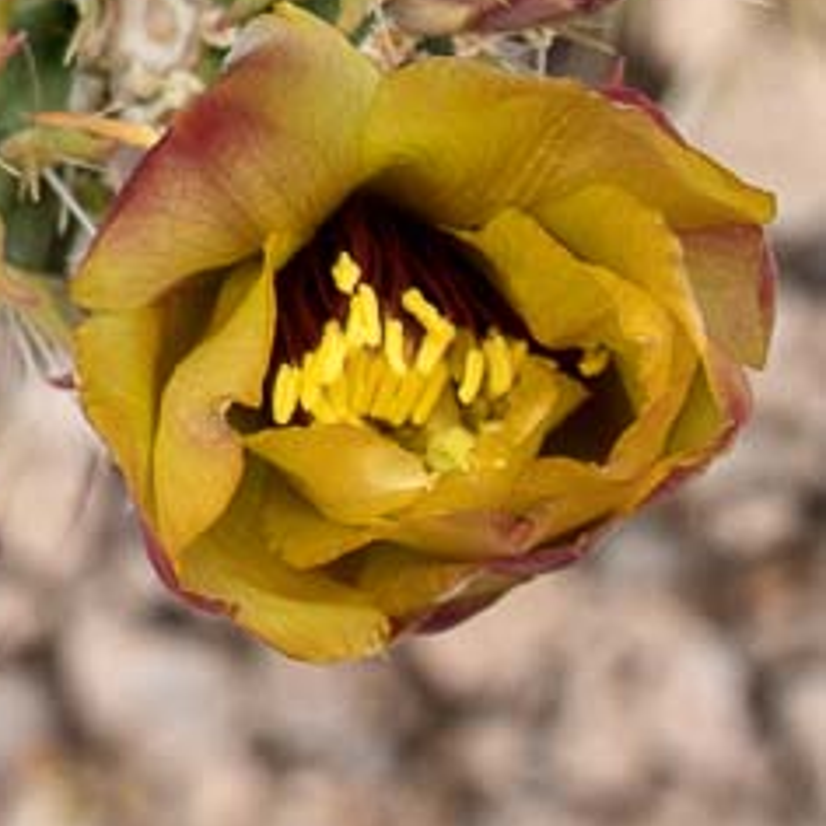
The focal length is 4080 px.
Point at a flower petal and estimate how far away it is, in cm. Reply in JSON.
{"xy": [533, 148], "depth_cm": 23.6}
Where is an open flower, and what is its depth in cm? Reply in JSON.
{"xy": [411, 330], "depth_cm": 24.5}
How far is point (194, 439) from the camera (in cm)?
22.8
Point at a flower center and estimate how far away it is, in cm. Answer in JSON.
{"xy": [404, 341], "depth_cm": 24.4}
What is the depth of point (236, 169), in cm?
23.3
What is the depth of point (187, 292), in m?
0.240
